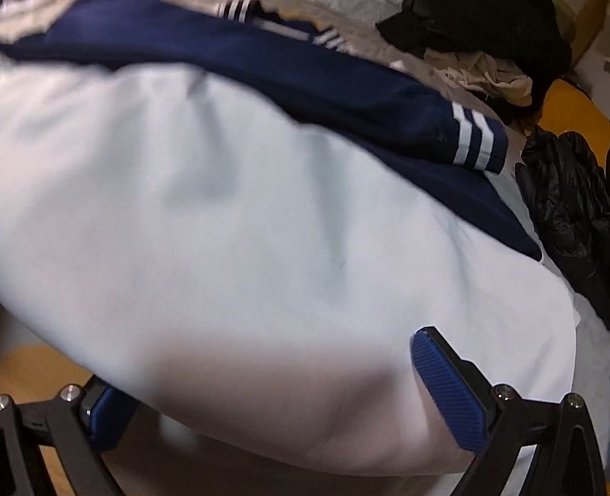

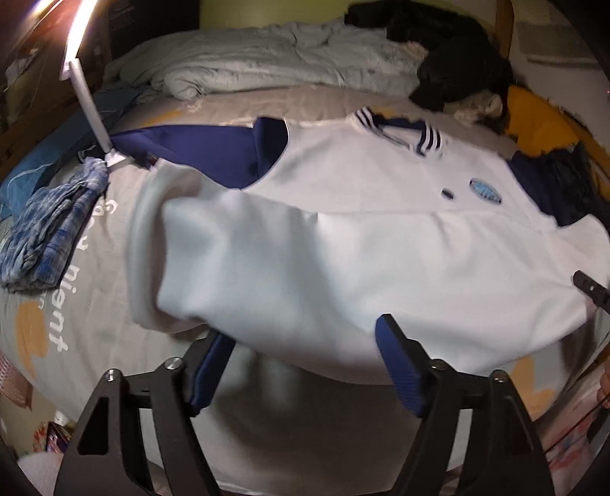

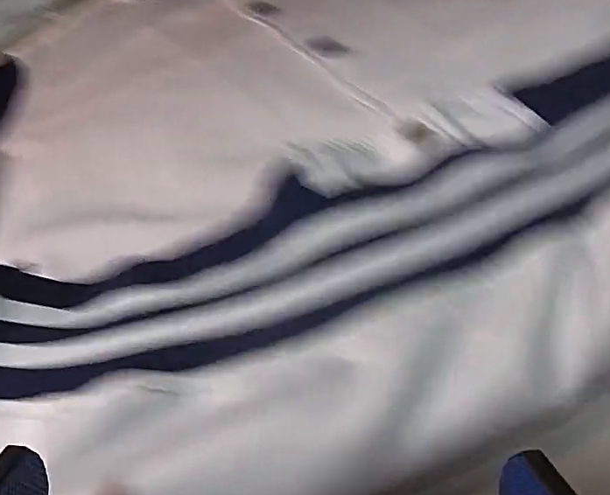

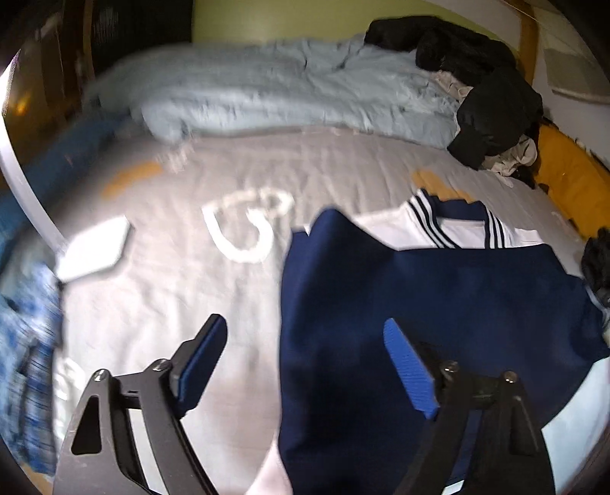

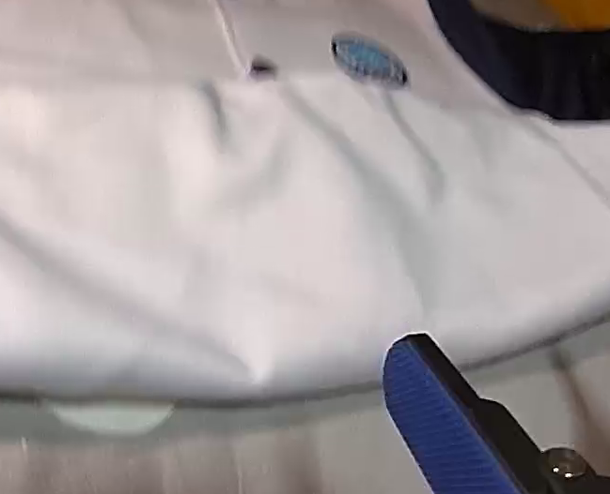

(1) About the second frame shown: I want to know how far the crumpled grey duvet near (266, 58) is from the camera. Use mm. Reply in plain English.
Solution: I'd estimate 574 millimeters.
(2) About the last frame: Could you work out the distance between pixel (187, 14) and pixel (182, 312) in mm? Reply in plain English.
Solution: Around 239 millimeters, point to point.
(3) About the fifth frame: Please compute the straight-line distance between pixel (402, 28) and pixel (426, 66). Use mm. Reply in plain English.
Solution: approx 60 millimeters
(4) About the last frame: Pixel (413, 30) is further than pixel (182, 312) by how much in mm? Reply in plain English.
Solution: Pixel (413, 30) is farther by 285 millimeters.
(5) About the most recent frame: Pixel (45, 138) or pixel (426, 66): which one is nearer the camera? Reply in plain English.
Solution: Pixel (45, 138).
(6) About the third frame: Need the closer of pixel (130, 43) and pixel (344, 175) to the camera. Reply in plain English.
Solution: Pixel (344, 175), I think.
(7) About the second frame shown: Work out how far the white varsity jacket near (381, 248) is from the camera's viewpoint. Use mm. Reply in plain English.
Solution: Its depth is about 175 millimeters.
